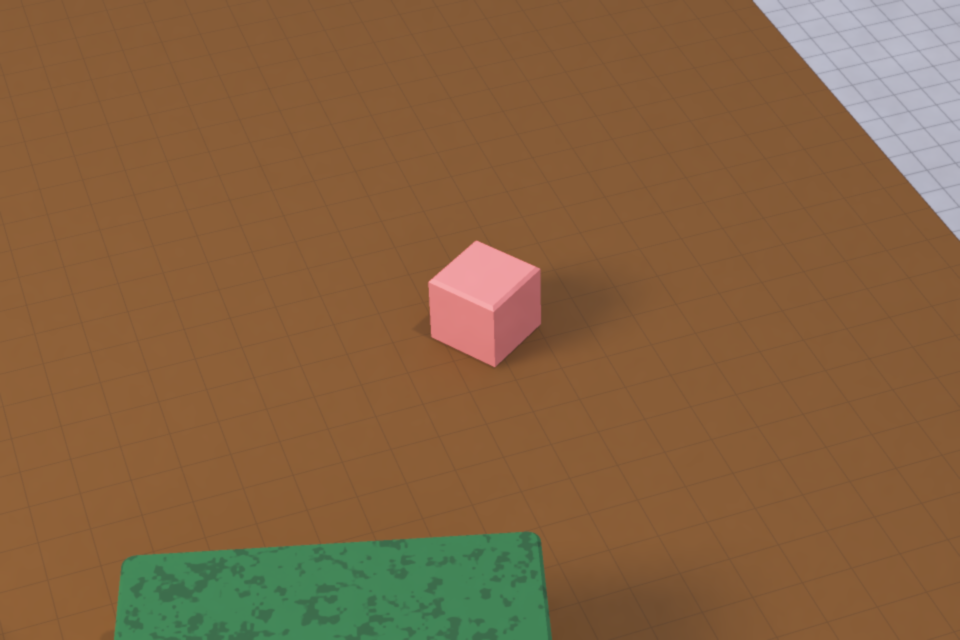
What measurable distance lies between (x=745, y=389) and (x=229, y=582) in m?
0.177

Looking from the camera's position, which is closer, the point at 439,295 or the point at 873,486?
the point at 873,486

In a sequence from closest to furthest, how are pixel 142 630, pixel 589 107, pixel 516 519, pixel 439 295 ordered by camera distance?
pixel 142 630
pixel 516 519
pixel 439 295
pixel 589 107

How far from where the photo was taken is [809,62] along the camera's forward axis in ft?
7.734

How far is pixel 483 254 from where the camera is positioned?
2.003 ft

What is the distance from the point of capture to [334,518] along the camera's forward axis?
56.3 centimetres

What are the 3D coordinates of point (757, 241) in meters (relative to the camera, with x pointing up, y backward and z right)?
(0.025, -0.650, 0.089)

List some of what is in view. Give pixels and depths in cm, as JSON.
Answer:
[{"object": "cube", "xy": [485, 303], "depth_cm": 59.4}]

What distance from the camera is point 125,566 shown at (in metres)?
0.505

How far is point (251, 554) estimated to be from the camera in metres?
0.507

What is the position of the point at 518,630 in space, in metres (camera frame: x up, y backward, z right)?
(-0.075, -0.486, 0.009)

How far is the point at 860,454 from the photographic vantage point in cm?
57.6

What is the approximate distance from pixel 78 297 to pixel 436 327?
116mm

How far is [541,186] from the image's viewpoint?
67.5cm

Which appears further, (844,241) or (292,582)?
(844,241)

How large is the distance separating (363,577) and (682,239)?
200 mm

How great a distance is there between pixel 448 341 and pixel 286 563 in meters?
0.128

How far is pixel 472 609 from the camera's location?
0.492 metres
